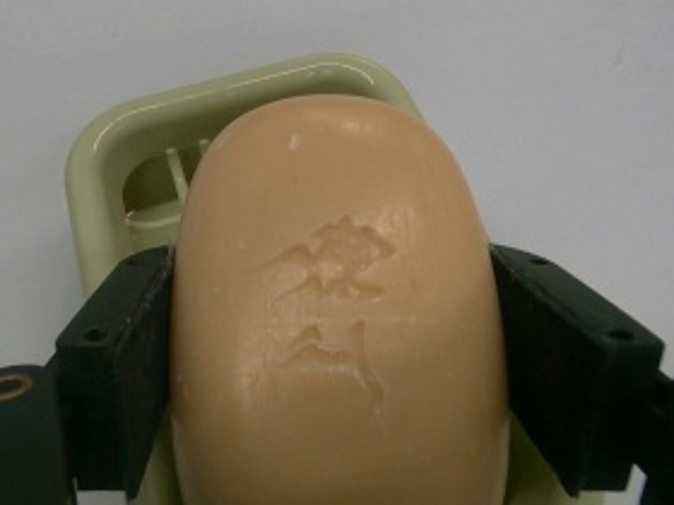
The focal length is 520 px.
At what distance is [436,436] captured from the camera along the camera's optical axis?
0.244ft

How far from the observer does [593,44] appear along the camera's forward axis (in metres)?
0.185

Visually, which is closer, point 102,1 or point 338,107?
point 338,107

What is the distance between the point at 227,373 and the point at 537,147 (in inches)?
5.11

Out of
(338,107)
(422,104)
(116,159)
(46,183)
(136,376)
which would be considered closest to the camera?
(136,376)

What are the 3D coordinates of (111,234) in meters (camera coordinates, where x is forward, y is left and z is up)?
(0.109, 0.049, 0.004)

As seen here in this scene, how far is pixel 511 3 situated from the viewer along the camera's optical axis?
0.190m

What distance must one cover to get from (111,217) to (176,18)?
0.314 ft

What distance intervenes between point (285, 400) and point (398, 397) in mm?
16

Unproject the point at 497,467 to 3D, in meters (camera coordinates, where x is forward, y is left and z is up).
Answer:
(0.081, -0.024, -0.032)

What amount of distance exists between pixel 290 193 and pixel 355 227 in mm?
12

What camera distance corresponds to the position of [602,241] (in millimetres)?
156

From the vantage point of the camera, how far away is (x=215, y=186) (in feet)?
0.282

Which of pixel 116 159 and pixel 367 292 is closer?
pixel 367 292

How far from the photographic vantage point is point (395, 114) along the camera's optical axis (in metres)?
0.095

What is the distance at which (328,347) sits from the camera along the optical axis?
2.92 inches

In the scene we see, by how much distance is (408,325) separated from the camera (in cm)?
7.7
